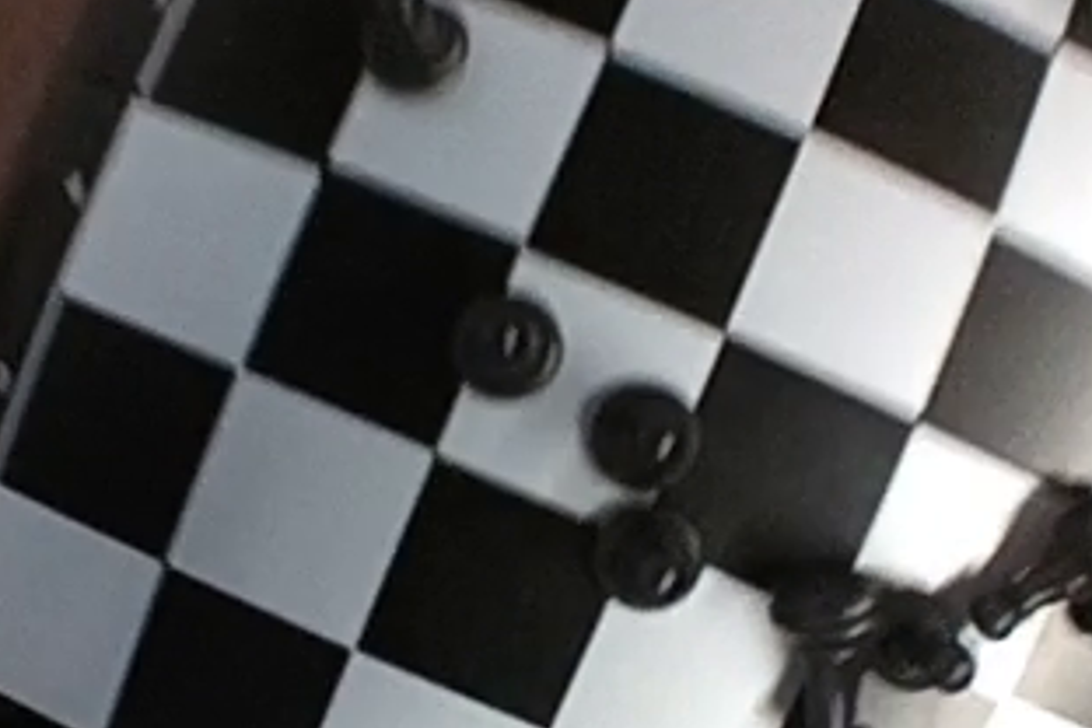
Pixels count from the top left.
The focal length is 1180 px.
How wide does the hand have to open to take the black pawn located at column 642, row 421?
about 0.015 m
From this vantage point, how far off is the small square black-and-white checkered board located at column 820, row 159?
about 0.164 m
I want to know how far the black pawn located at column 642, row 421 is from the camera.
about 0.166 m
